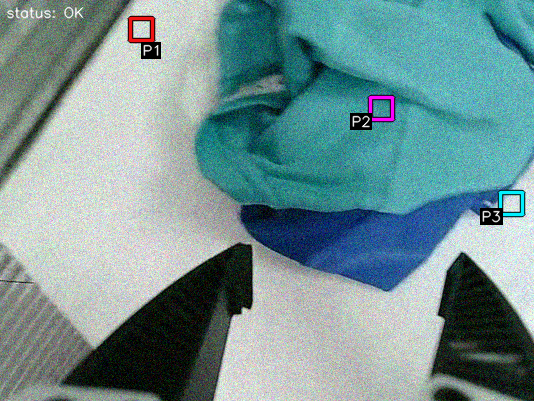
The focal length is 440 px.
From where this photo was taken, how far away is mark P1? ~16.3in
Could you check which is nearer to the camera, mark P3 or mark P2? mark P2
